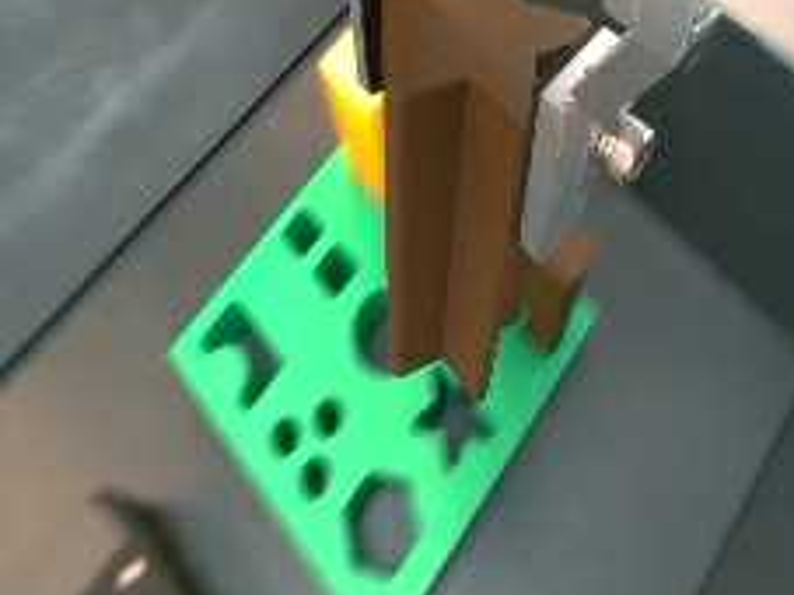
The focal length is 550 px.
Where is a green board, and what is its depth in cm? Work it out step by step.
Pixel: (302, 383)
Edge pixels: (206, 308), (491, 485)
Size in pixels = sqrt((491 - 206)^2 + (485 - 308)^2) = 335 px
Actual size ≈ 23.7 cm
Distance = focal length * actual size / size in pixels = 550 * 23.7 / 335 = 38.9 cm
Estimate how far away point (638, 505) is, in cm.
40.4
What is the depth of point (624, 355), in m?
0.441
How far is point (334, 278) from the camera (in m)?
0.458
